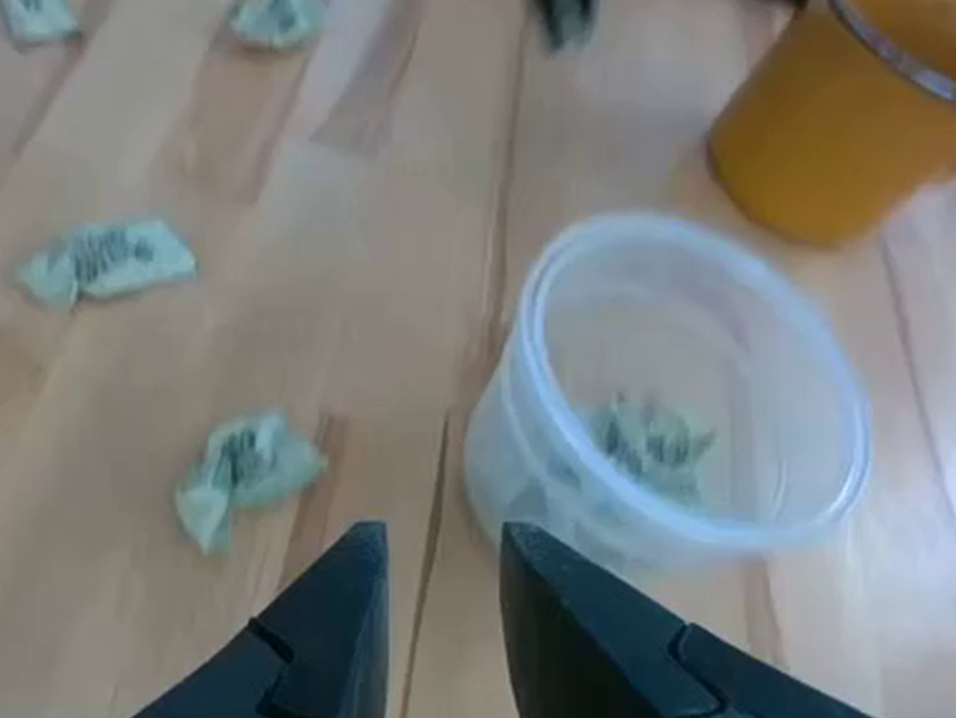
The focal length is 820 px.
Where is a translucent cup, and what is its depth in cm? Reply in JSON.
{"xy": [666, 322], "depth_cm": 27.0}
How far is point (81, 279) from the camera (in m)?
0.272
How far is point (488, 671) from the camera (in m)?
0.251
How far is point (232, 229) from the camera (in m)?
0.307
